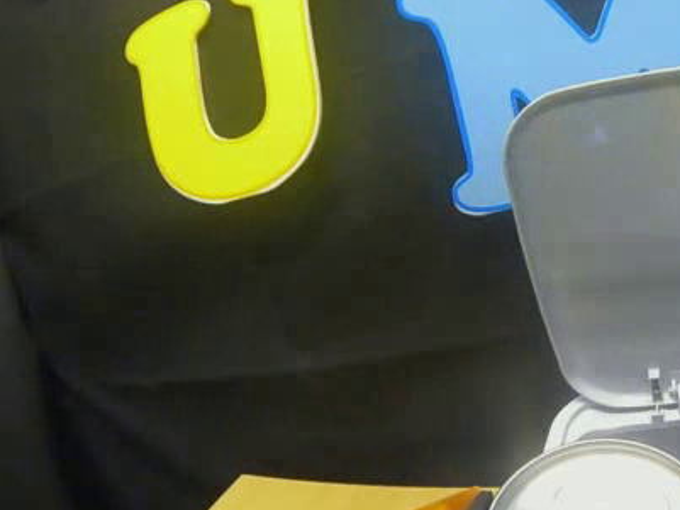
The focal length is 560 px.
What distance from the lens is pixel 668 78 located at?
0.605 feet

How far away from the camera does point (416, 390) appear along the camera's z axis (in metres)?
0.640

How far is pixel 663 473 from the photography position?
0.103 meters

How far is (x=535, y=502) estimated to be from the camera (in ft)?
0.378

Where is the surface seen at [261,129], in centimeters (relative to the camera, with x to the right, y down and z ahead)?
(-9.9, -15.4, 60.1)

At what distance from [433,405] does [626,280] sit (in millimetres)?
450

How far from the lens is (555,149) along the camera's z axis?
0.221 metres

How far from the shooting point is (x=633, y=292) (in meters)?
0.232

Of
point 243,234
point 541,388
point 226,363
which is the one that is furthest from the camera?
point 226,363

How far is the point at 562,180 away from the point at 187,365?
28.32 inches

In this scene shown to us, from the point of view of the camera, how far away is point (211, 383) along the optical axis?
80.3 centimetres

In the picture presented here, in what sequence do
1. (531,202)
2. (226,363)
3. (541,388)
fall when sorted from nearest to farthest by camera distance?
(531,202) < (541,388) < (226,363)

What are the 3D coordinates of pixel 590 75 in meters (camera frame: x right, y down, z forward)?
(0.220, -0.197, 0.445)

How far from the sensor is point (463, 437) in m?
0.633

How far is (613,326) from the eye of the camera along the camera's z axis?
9.61 inches

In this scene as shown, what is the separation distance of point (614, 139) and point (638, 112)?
1.7 cm

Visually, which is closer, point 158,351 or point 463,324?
point 463,324

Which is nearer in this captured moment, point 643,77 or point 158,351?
point 643,77

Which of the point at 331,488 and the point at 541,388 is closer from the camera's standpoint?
the point at 541,388

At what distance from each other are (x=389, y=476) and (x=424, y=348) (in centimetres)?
25.1

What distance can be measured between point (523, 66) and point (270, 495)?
0.703 meters

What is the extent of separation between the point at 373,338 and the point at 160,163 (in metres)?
0.369

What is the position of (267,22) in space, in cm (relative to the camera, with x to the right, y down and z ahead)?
(-11.1, -28.3, 56.5)
